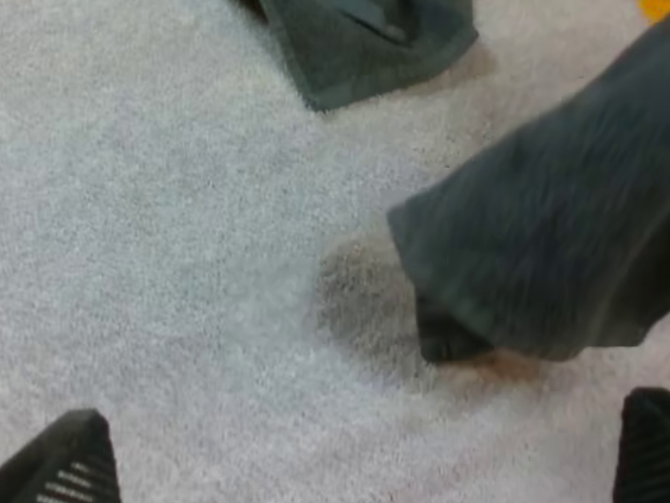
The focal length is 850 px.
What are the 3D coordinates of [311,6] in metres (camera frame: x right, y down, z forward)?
(-0.014, -0.150, 0.521)

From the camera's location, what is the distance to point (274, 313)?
1.403ft

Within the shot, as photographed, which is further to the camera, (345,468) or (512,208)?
(345,468)

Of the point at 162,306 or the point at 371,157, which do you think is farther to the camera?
the point at 371,157

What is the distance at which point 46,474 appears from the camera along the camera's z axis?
3.25 inches

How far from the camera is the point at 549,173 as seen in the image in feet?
0.927

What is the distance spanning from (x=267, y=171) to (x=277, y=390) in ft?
0.432

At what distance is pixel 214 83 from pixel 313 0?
8.6 centimetres

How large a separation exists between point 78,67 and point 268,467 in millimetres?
242

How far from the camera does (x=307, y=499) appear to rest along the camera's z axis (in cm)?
38.2

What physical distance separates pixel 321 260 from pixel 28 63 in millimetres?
190

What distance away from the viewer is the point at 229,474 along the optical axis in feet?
1.234

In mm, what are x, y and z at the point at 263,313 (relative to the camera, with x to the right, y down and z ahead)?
(-36, 31, 425)

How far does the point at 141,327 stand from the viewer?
39.9 centimetres

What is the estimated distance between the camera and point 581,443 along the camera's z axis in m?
0.448

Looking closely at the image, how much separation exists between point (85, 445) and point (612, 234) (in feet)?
0.728

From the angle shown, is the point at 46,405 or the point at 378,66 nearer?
the point at 46,405

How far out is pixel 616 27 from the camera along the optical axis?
66.9 cm

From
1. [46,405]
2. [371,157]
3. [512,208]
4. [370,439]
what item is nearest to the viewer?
[512,208]

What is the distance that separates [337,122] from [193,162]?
0.324 feet

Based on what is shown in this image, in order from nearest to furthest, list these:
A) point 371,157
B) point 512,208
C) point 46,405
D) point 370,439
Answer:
point 512,208, point 46,405, point 370,439, point 371,157

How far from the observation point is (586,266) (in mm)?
288

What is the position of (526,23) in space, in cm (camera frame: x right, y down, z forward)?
(14.2, -16.9, 63.2)
